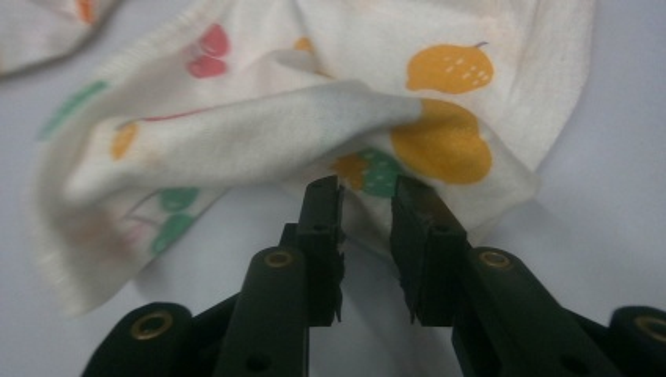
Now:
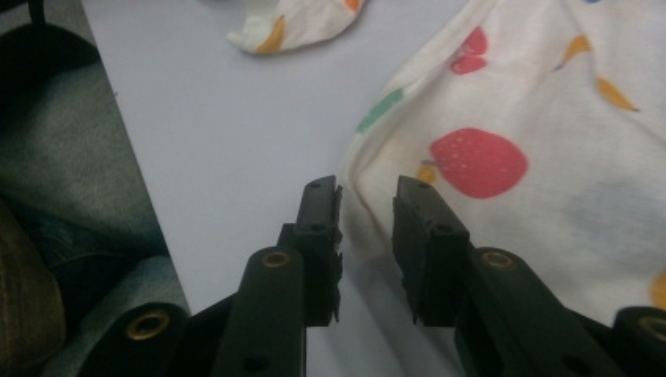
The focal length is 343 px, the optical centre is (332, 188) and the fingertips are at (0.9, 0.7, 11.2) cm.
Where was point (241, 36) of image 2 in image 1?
out of view
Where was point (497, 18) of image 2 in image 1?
[237, 17]
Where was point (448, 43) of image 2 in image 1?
[176, 37]
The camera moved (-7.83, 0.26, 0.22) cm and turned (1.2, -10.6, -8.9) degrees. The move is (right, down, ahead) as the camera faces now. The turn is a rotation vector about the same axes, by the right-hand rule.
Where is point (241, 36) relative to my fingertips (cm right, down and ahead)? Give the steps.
Same point in image 1: out of view, so can't triangulate
Depth by eye ≈ 16.8 cm
Right of the camera = (x - centre x) · depth / focal length = (241 - 332) · 16.8 / 343 = -4.5 cm
Down from the camera = (y - centre y) · depth / focal length = (36 - 188) · 16.8 / 343 = -7.4 cm
From the fingertips = (right, down, depth) - fingertips = (-4.5, -7.4, 16.8) - (0.9, 0.7, 11.2) = (-5.4, -8.1, 5.6) cm
Would closing now pinch that exact spot? no
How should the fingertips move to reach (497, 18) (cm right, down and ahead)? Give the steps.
Same point in image 1: (237, 17)
Lens distortion: small
Without the rotation = (237, 17) rotated by (-1.2, 10.6, 8.9) degrees = (329, 23)
Parallax in x = 329 - 497 = -168 px
Pixels from centre = 329 - 332 = -3 px
Depth = (focal length · move right - pixels from centre · move ahead) / parallax = (343 · (-7.83) - (-3) · 0.22) / (-168) = (-2685.69 - (-0.66)) / (-168) = -2685.03 / (-168) = 16.0 cm
Right of the camera = (x - centre x) · depth / focal length = (497 - 332) · 16.0 / 343 = 7.7 cm
Down from the camera = (y - centre y) · depth / focal length = (18 - 188) · 16.0 / 343 = -7.9 cm
From the fingertips = (right, down, depth) - fingertips = (7.7, -7.9, 16.0) - (0.9, 0.7, 11.2) = (6.8, -8.6, 4.8) cm
Would closing now pinch that exact spot? no
